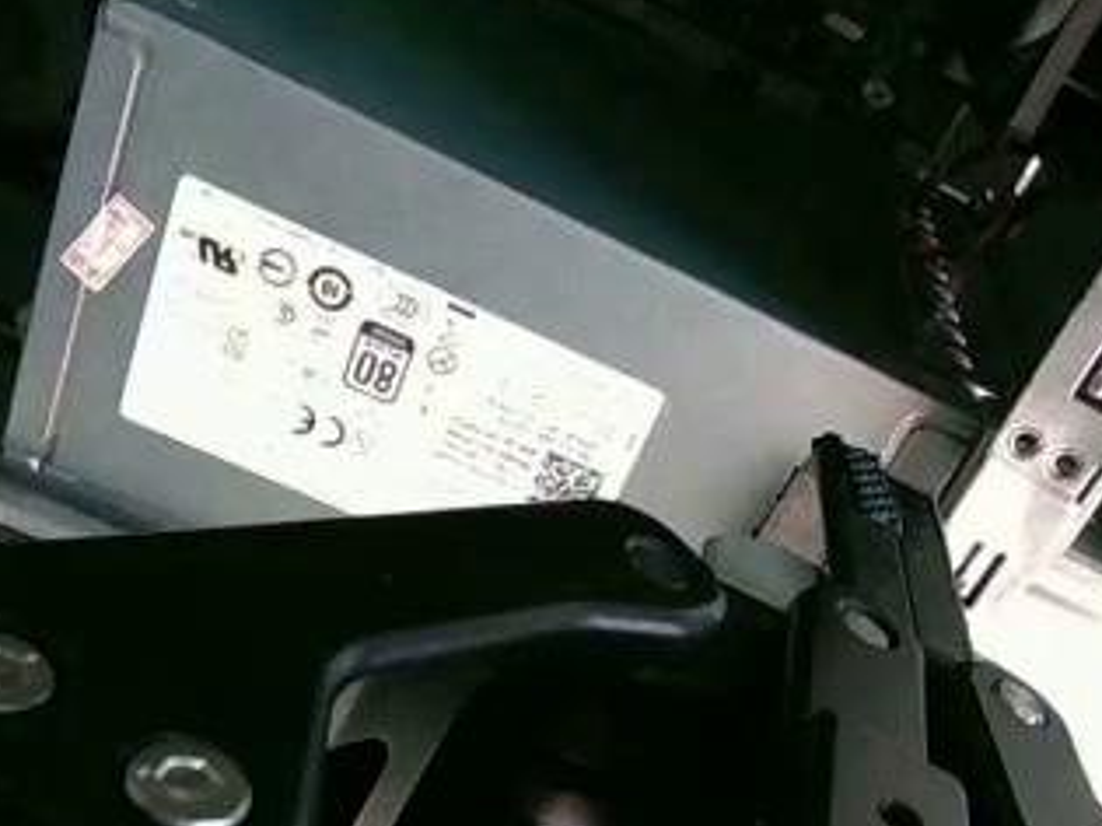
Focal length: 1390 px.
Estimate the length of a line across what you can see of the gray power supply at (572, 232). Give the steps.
Actual size ~ 15.1 cm
Edge pixels: (52, 220), (899, 241)
Apparent size = sqrt((899 - 52)**2 + (241 - 220)**2) = 847 px
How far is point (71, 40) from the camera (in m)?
0.33
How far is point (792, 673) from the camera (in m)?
0.12
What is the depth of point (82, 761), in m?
0.07
